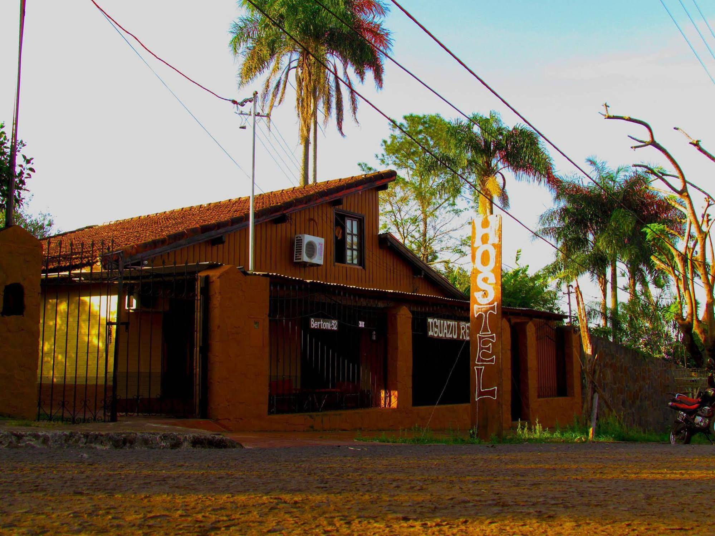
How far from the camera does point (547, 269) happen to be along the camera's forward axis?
113 ft

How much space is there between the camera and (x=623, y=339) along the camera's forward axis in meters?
27.7

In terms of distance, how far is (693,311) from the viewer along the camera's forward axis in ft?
75.5

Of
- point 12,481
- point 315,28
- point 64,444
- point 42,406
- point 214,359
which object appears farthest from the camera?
point 315,28

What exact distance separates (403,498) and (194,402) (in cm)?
638

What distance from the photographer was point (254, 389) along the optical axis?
10.6 m

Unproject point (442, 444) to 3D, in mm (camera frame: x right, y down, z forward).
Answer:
(1203, 2503, 10055)

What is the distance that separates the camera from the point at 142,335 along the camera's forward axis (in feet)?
43.1

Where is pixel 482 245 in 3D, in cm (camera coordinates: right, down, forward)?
(201, -37, 1139)

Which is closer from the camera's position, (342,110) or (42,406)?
(42,406)

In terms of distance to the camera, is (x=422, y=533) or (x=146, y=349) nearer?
(x=422, y=533)

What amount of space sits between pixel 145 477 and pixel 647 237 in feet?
83.0

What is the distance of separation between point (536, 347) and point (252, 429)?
379 inches

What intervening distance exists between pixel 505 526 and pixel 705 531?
3.59 ft

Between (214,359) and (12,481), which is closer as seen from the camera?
(12,481)

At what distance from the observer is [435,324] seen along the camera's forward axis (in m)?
15.2

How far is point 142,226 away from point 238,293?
298 inches

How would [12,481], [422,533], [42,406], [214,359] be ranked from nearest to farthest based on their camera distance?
[422,533], [12,481], [214,359], [42,406]

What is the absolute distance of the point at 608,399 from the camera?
16.5 meters

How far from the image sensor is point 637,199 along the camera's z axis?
106ft

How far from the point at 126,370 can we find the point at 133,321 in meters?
1.60

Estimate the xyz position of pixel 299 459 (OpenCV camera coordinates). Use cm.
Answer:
(-55, 183, 679)

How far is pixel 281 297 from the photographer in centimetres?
1173
